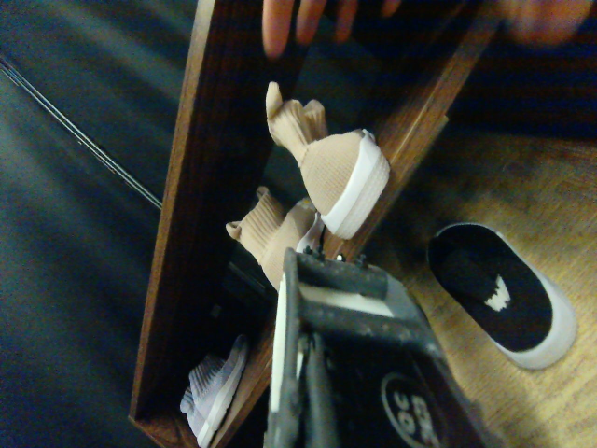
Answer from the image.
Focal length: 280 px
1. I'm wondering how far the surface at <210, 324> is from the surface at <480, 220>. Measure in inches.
13.4 inches
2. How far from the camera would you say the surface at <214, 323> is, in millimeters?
369 millimeters
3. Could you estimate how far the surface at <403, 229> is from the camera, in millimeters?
351 millimeters
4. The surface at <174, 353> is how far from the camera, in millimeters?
318 millimeters
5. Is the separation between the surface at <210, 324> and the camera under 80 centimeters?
yes
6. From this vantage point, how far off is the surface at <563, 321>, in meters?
0.134 meters
